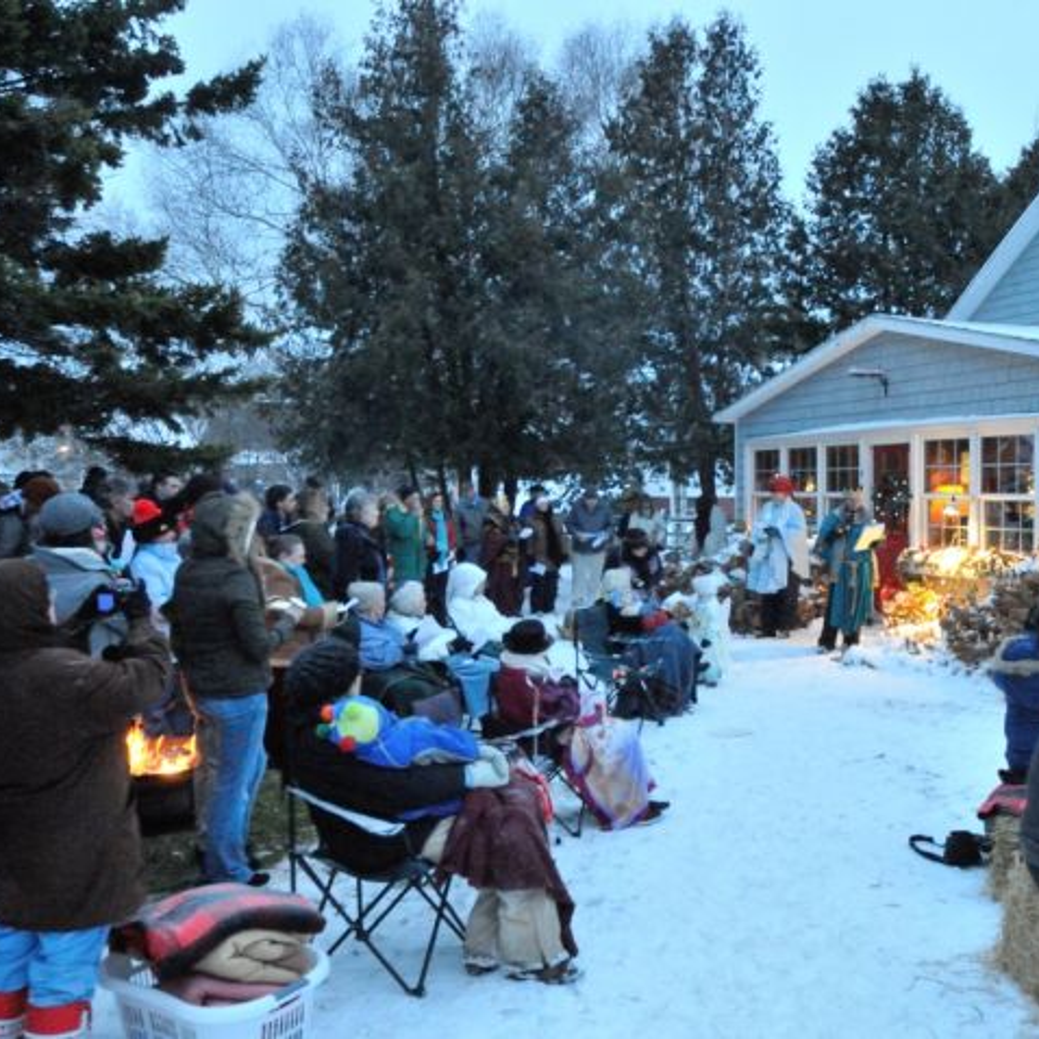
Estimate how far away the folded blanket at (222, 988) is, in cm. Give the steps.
Opposite edges: (160, 987), (285, 987)
Real size ≈ 33.7 cm
Apparent size = 285 - 160 = 125 px
Focal length ≈ 1110 px
Distance = focal length · real size / apparent size = 1110 · 33.7 / 125 = 299.3 cm
